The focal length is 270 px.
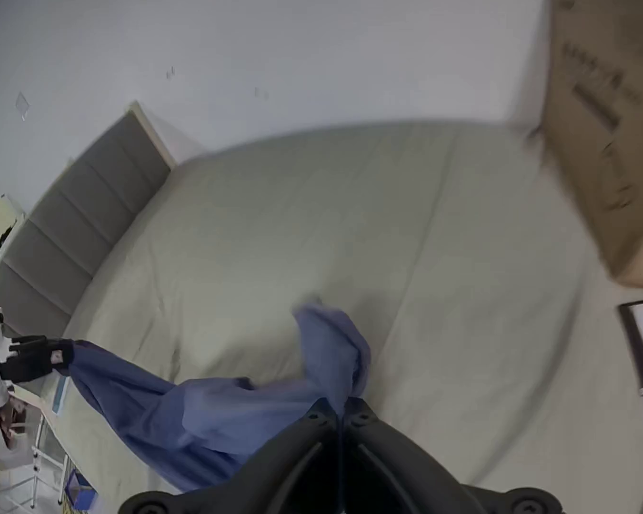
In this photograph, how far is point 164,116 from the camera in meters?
0.984

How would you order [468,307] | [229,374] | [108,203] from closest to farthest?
[468,307] < [229,374] < [108,203]

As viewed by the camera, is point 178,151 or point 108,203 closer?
point 108,203

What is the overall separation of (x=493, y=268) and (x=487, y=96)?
0.622 m

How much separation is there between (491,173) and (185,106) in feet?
3.665

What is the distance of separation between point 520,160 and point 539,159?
2.59 inches

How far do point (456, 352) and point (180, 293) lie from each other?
56.1cm

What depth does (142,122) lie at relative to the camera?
0.970m

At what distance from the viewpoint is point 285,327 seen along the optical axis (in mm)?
433

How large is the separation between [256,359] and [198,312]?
7.18 inches

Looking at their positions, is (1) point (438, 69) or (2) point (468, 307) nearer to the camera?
(2) point (468, 307)

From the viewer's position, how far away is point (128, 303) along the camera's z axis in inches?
23.97

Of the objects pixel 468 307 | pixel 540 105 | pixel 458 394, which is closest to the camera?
pixel 458 394

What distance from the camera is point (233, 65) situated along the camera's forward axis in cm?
77.2

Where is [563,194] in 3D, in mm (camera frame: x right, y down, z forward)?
(551, -166, 452)

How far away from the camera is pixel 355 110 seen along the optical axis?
0.831 m

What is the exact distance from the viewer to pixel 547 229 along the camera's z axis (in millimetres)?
408

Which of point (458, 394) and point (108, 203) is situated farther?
point (108, 203)

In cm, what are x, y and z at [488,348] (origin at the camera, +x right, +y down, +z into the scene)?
(23.6, 12.4, 31.9)

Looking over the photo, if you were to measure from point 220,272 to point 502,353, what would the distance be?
546 millimetres

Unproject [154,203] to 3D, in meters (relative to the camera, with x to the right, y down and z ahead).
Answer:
(-0.671, -0.228, 0.959)

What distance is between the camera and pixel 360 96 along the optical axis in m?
0.786

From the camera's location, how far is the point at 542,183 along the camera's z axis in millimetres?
487
